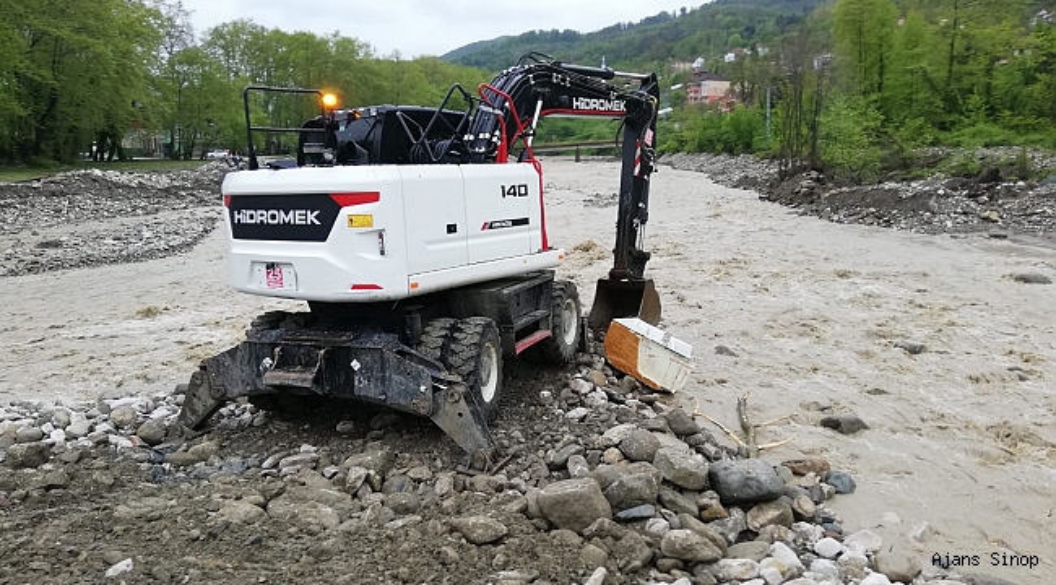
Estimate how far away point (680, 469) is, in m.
5.133
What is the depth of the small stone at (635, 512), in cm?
466.8
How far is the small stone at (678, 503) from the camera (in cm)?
491.4
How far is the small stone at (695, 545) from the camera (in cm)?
433.6
